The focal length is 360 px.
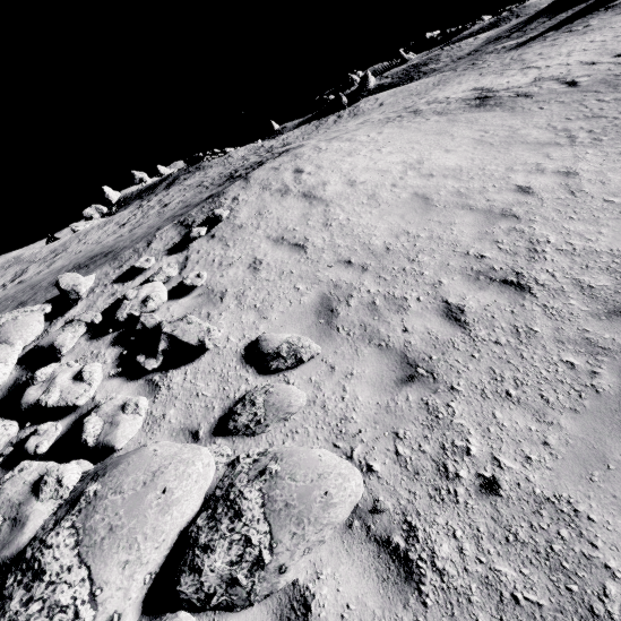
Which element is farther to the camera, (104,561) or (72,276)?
(72,276)

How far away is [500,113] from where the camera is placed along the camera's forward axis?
13.0 metres

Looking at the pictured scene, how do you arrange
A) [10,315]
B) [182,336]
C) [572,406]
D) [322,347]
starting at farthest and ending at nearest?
[10,315]
[182,336]
[322,347]
[572,406]

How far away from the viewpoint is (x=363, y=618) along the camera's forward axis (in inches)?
124

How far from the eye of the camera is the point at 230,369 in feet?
18.6

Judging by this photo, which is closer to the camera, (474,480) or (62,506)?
(474,480)

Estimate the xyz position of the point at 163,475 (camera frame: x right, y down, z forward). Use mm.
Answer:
(-1693, 1891, 4144)

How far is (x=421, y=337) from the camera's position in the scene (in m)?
5.26

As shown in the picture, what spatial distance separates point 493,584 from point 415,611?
70 cm

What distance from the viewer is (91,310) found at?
8.01 meters

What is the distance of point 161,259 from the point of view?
9.20 metres

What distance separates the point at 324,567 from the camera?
3476 mm

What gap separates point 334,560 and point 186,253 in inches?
299

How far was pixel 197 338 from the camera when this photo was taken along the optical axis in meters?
5.96

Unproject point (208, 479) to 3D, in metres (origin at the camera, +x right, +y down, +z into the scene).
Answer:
(-1.18, 1.93, 4.17)

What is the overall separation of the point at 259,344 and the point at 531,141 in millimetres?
9375

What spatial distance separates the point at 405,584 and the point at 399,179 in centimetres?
876

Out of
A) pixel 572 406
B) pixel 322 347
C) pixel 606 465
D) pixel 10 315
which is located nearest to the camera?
pixel 606 465

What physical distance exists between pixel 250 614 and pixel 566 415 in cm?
374

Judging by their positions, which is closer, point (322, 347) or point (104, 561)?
point (104, 561)

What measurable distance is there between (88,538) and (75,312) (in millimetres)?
5714

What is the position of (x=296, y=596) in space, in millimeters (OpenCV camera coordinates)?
(-130, 2625, 3354)

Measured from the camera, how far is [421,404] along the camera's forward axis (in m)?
4.49
